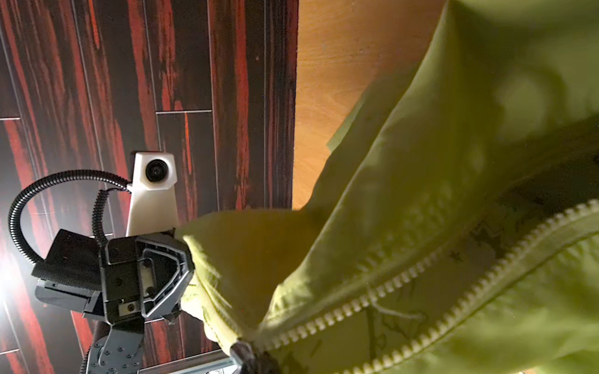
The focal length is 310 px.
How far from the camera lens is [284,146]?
721 mm

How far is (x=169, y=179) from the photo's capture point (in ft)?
0.92

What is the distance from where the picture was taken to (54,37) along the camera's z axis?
474mm

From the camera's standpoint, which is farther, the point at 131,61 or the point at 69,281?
the point at 131,61

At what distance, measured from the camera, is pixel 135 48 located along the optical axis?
532 mm

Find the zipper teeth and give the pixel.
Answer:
(382, 292)

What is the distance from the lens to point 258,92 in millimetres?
659

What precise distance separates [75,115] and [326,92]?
450 mm

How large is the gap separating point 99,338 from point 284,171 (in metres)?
0.51

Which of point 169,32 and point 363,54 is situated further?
point 169,32

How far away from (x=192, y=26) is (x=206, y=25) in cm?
2.7

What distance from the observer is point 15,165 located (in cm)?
49.3

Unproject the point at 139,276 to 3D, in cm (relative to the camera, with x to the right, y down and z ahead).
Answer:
(-13.6, 7.2, 24.4)

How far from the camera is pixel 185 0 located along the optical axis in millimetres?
549

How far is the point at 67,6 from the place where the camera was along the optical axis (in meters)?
0.47

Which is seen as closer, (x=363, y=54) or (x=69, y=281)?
(x=69, y=281)

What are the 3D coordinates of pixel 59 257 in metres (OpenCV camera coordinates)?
(-0.238, 0.066, 0.273)

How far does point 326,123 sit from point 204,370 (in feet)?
2.18
